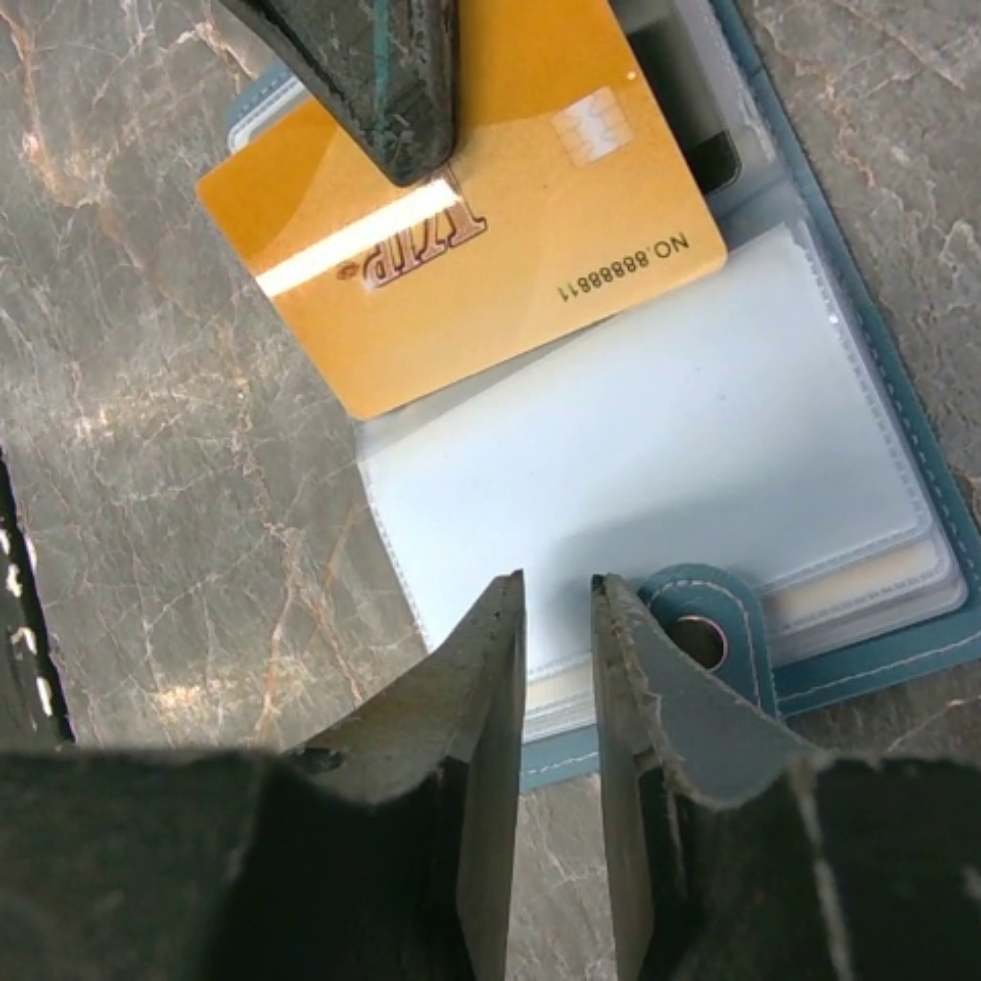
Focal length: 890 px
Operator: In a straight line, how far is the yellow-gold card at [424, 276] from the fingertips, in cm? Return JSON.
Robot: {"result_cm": 6}
